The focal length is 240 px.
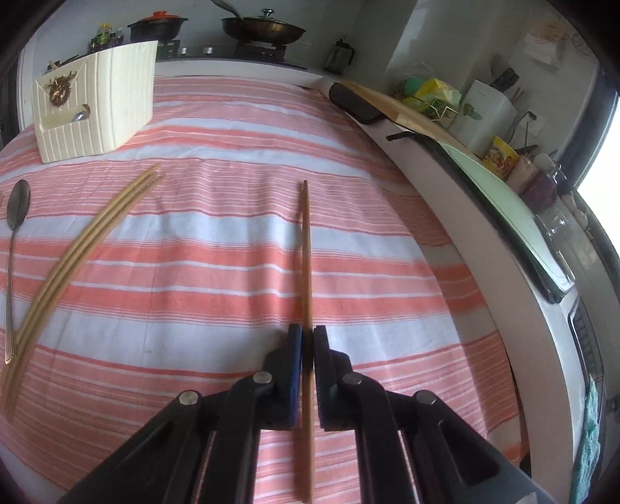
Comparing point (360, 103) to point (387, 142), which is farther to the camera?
point (360, 103)

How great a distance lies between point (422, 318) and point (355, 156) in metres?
0.236

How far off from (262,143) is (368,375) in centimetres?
25.0

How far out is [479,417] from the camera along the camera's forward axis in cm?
11.1

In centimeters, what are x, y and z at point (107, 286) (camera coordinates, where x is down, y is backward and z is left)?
(1.1, -10.5, 11.7)

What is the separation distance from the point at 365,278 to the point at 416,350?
62mm

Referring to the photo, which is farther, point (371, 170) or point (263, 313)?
point (371, 170)

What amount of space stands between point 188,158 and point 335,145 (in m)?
0.198

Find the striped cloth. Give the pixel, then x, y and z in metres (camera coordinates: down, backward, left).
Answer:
(387, 240), at (-0.023, -0.197, -0.071)

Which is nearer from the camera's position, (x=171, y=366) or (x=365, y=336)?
(x=171, y=366)

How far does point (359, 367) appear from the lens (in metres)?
0.123

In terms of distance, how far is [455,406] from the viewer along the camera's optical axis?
115mm

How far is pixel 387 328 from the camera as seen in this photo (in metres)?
0.143

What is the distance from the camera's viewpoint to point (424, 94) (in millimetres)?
502

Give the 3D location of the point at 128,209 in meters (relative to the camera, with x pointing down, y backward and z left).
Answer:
(-0.045, -0.140, 0.134)

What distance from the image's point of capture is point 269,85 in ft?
1.542

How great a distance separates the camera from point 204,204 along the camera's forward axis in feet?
0.530

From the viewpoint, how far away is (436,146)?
226 mm
